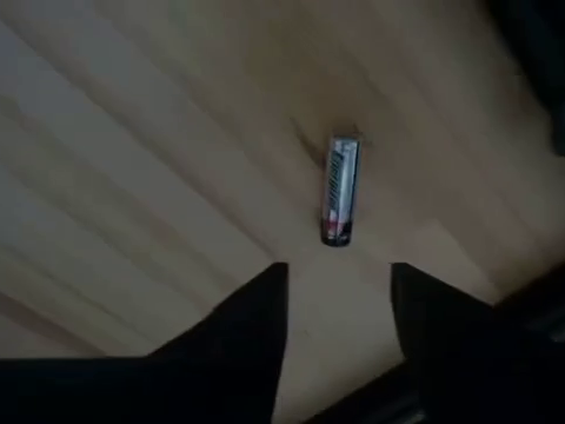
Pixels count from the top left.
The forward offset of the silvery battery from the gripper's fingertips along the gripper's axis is six centimetres.
